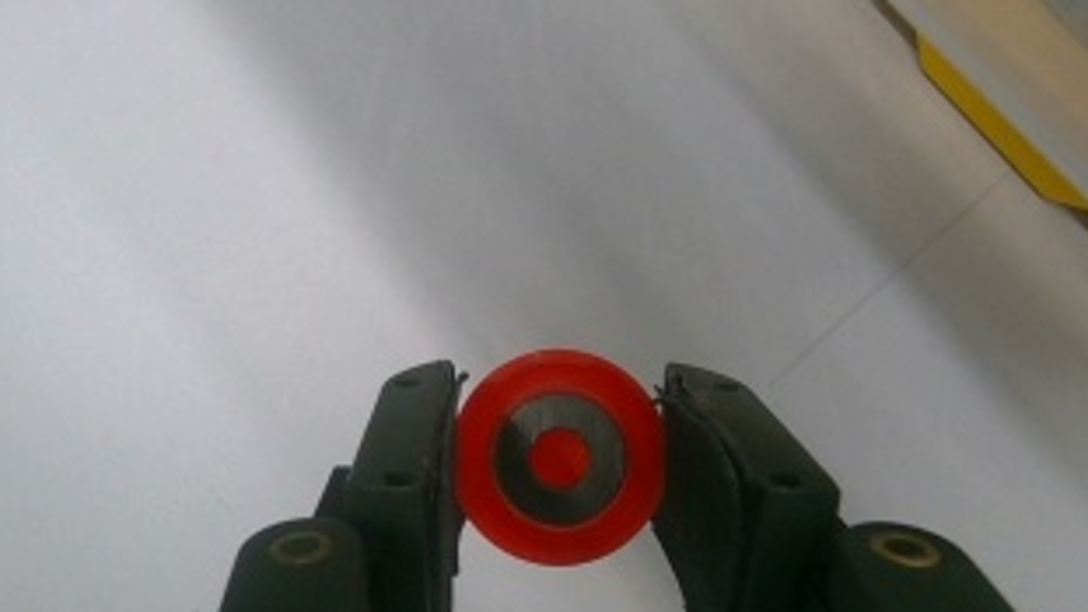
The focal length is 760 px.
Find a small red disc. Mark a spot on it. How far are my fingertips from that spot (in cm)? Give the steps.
Where the fingertips would meet: at (559, 453), depth ≈ 11.2 cm
Small red disc: at (557, 477), depth ≈ 9.1 cm
Forward = object depth − fingertip depth = 9.1 − 11.2 = -2.1 cm
Right of the fingertips ≈ -0.2 cm
Down from the fingertips ≈ 0.2 cm
Straight-line distance = √(forward² + right² + down²) = √((-2.1)² + (-0.2)² + 0.2²) = 2.1 cm
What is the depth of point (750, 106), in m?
0.205
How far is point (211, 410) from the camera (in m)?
0.197
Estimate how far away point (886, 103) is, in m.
0.204
